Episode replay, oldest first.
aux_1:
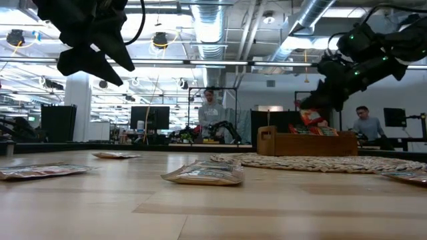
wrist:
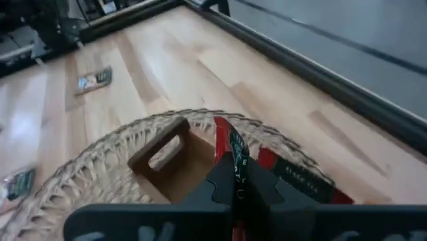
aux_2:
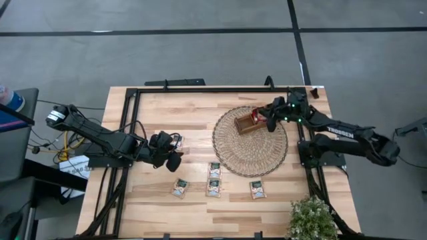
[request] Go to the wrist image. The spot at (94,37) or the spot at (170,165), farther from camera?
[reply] the spot at (94,37)
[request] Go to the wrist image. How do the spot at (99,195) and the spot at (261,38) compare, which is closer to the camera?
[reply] the spot at (99,195)
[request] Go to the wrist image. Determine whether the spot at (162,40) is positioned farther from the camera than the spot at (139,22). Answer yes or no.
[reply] no
